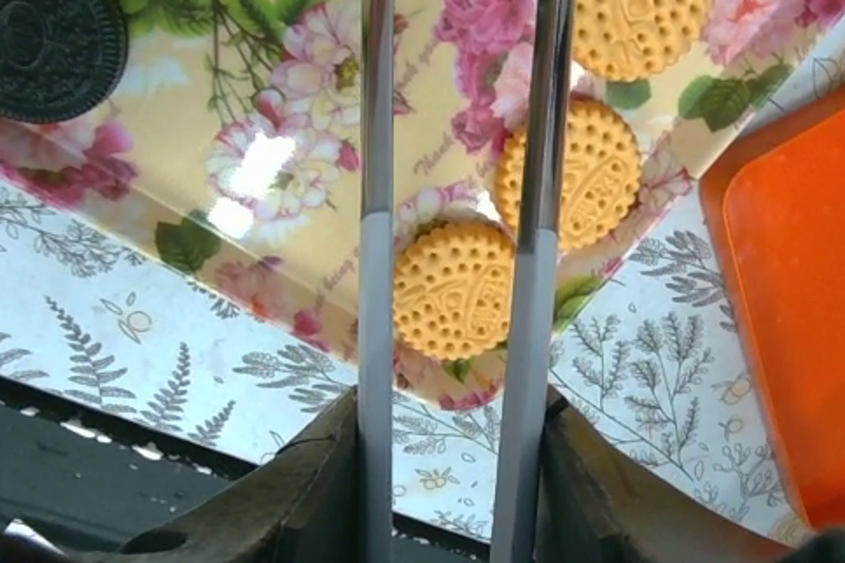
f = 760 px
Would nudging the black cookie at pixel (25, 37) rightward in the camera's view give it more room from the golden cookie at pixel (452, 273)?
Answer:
no
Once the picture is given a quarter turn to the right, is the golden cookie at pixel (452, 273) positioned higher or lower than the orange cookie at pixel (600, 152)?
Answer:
higher
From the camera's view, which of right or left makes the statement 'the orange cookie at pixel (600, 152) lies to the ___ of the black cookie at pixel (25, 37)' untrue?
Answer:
left
